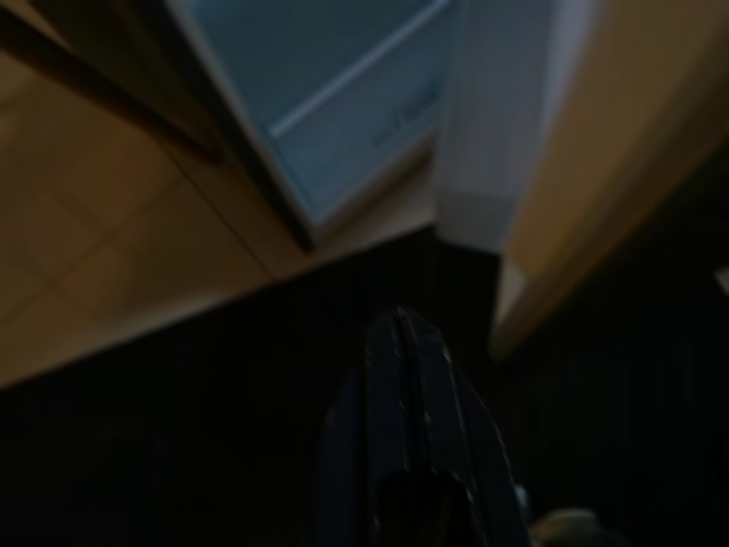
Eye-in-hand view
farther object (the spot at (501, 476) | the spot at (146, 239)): The spot at (146, 239)
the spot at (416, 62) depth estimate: 55 centimetres
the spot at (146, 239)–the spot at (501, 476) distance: 89 centimetres
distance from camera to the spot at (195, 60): 37 centimetres
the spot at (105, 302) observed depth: 83 centimetres
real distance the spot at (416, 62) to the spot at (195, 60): 28 centimetres
